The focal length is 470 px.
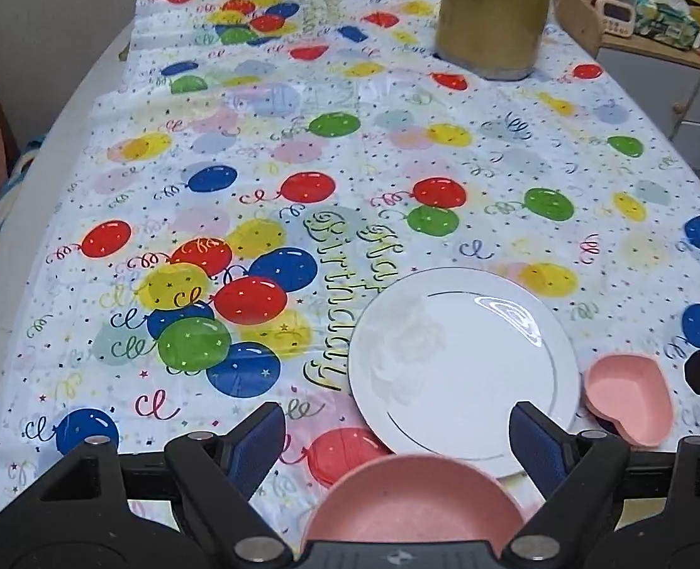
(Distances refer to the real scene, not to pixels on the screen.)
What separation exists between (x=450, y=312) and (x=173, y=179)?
279 mm

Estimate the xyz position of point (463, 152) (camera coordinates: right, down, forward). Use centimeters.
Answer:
(11.1, -13.2, 44.6)

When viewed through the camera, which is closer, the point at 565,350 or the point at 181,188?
the point at 565,350

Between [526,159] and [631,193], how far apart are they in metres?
0.121

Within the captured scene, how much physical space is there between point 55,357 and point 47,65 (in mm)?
857

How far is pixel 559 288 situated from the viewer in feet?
1.138

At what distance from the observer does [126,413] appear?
0.284 metres

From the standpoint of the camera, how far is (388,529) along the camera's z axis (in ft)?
0.769

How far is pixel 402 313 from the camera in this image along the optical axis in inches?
13.00

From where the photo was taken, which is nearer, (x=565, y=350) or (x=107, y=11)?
(x=565, y=350)

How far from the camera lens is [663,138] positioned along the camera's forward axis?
49.8 centimetres

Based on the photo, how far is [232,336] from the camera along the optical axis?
32.0 centimetres

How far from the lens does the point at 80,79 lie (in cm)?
84.8

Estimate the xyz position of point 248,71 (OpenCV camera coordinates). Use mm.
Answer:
(-126, -255, 518)

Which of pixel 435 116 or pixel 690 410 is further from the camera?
pixel 435 116

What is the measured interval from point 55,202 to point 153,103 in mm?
159

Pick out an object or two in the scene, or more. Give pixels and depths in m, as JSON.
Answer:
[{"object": "white plate", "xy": [463, 360], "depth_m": 0.310}, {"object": "pink bowl", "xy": [413, 502], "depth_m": 0.234}]

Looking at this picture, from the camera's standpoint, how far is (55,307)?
33.2cm
